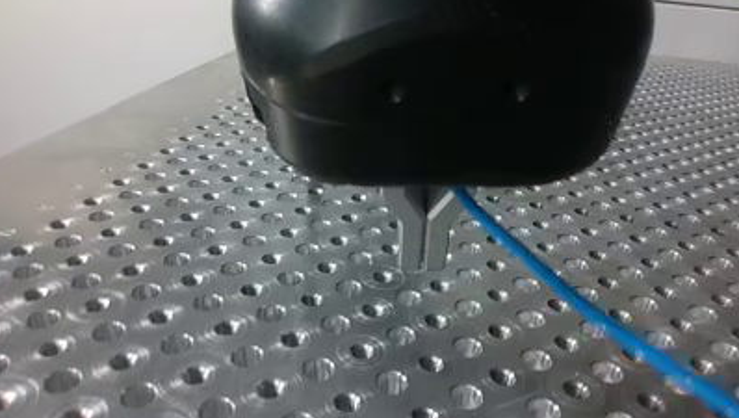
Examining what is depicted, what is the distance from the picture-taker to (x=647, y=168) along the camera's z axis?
31.7cm

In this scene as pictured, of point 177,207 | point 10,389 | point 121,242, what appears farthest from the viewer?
point 177,207

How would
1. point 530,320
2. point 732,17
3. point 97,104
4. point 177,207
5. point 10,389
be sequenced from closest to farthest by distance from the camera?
point 10,389, point 530,320, point 177,207, point 732,17, point 97,104

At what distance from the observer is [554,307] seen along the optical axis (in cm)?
19.1

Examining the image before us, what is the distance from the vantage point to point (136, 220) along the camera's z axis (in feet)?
0.72

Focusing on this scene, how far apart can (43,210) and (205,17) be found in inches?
42.77

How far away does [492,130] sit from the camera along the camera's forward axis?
0.08 meters

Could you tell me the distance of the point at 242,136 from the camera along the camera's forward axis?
310 mm

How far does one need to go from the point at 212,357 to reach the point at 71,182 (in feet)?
0.43

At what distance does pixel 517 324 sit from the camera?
0.18 meters

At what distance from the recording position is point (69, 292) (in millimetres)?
175

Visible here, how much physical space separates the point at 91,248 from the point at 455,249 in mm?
131

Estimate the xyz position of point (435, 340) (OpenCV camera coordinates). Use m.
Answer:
(0.020, 0.039, 0.167)

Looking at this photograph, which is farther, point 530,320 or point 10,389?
point 530,320

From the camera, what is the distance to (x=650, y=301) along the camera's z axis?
0.20m

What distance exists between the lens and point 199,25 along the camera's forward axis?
1.22 m

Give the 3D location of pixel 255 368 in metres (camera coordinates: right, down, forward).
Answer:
(-0.031, 0.043, 0.151)

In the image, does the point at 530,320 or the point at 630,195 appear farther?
the point at 630,195

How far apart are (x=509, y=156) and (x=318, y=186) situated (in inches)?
7.01

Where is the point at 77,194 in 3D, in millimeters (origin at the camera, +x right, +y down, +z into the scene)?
(-119, -6, 233)

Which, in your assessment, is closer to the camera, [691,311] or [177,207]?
[691,311]

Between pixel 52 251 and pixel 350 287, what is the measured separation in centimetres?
10.2

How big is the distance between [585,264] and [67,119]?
1426 mm
